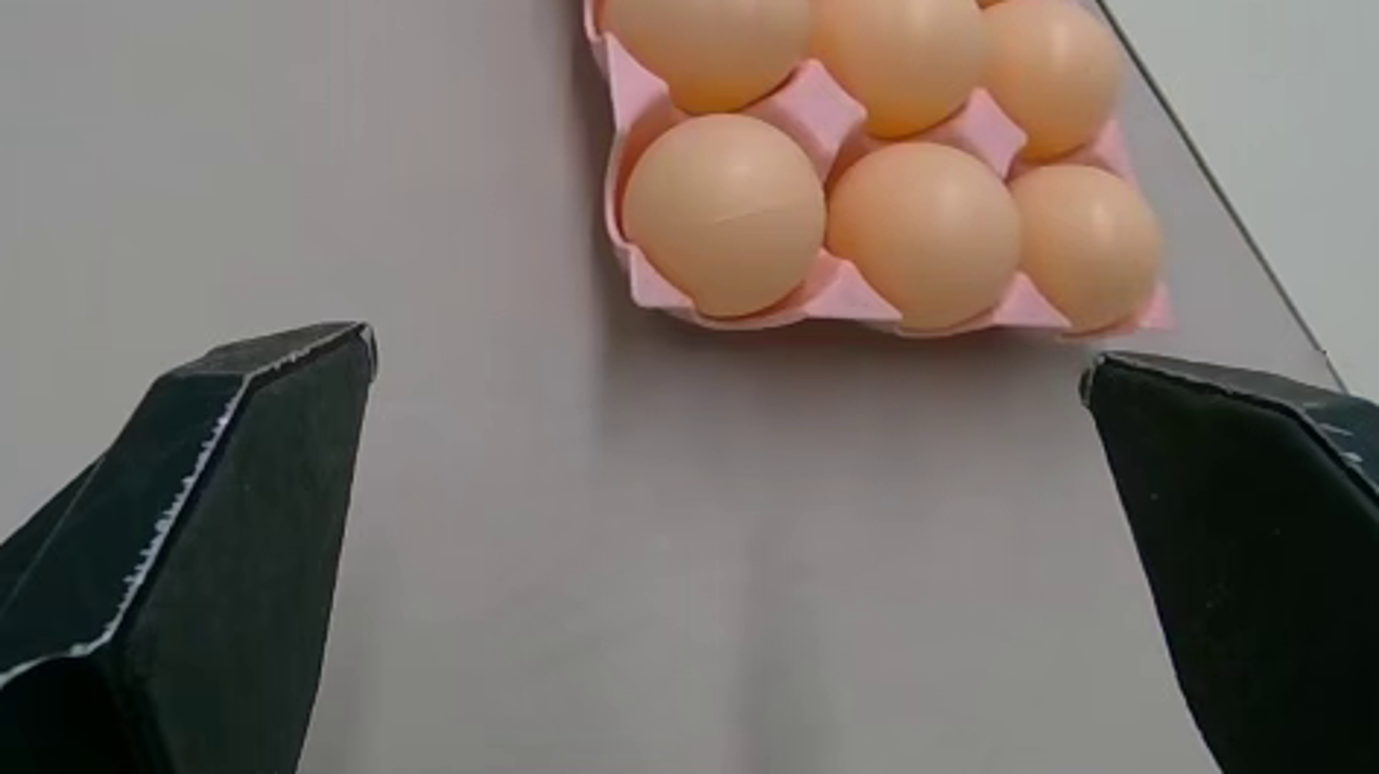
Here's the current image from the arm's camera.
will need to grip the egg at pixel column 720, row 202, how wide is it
~3.9 cm
